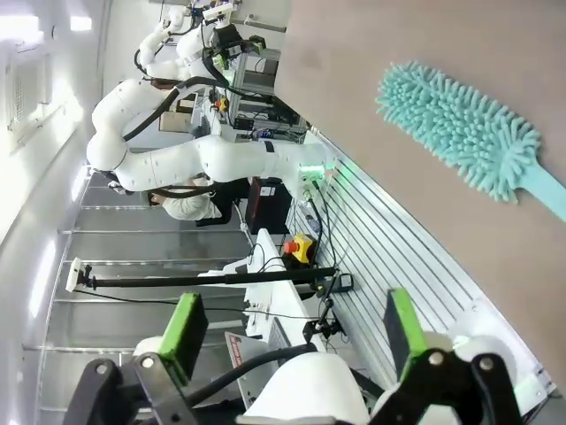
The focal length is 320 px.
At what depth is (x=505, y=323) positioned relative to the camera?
434 millimetres

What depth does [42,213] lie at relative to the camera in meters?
2.894

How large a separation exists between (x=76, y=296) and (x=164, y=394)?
3734 millimetres

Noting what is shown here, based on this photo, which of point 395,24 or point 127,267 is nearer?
point 395,24

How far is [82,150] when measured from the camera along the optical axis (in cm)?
450.5

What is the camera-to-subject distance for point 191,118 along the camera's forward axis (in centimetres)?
319.6

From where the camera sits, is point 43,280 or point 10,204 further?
point 43,280

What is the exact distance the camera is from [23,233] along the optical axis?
240.8 centimetres

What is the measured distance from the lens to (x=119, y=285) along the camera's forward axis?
1.962 ft

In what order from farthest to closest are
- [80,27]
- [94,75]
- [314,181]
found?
1. [94,75]
2. [80,27]
3. [314,181]

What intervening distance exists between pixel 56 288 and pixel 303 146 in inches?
134.75

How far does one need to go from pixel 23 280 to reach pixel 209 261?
87.70 inches

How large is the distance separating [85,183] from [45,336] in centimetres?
287.8

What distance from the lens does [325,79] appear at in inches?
29.06

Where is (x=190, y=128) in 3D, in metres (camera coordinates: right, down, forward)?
(-0.992, -0.966, 3.262)

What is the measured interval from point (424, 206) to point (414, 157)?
0.275 ft

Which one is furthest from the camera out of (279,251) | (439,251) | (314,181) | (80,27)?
(80,27)

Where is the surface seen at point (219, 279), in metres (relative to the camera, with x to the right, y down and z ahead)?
(-0.137, 0.132, 0.678)

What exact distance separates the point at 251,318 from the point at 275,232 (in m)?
1.228

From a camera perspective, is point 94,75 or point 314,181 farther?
point 94,75

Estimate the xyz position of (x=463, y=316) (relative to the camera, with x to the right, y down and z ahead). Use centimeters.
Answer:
(34.7, 18.7, 52.4)

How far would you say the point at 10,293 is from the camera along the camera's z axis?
2.005m

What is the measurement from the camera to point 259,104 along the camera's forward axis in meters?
2.622
